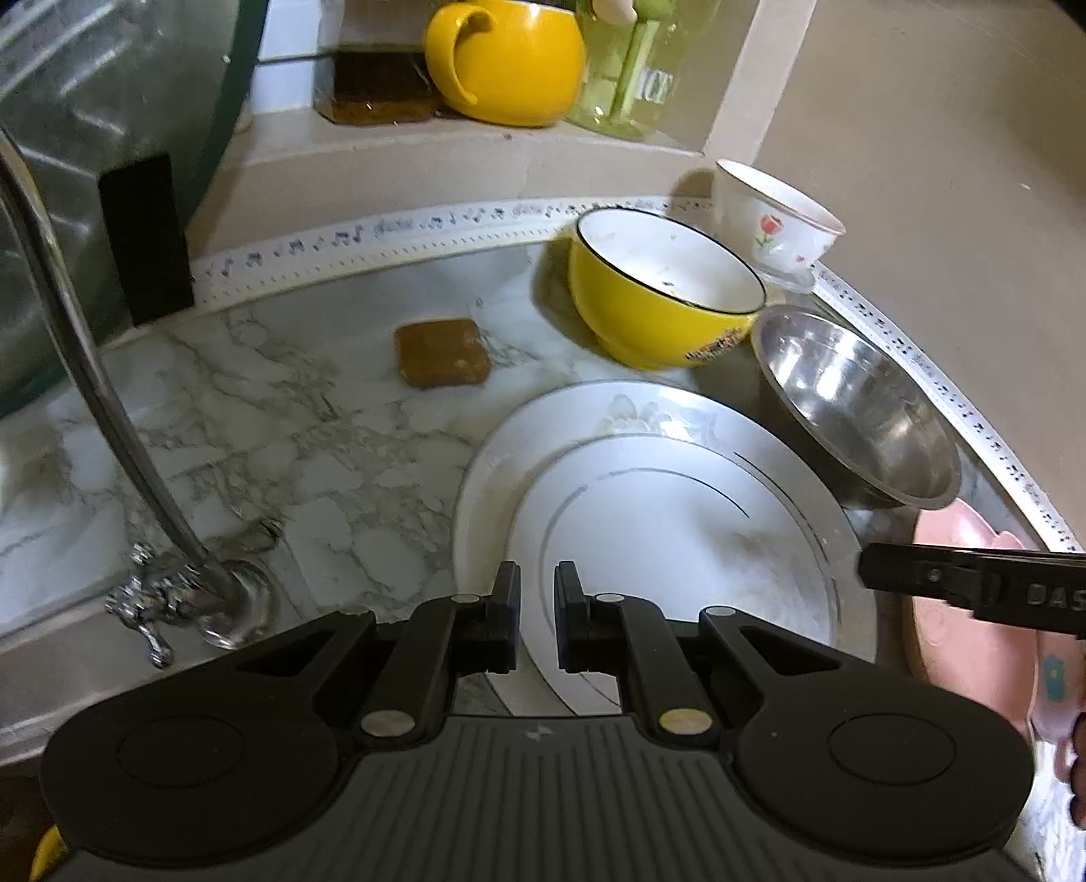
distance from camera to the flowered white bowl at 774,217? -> 0.294 metres.
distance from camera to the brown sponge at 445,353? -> 0.278 metres.
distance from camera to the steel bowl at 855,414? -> 0.335 metres.
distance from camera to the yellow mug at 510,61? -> 0.224 metres.
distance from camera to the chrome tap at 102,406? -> 0.091 metres.
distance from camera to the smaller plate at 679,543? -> 0.221 metres.
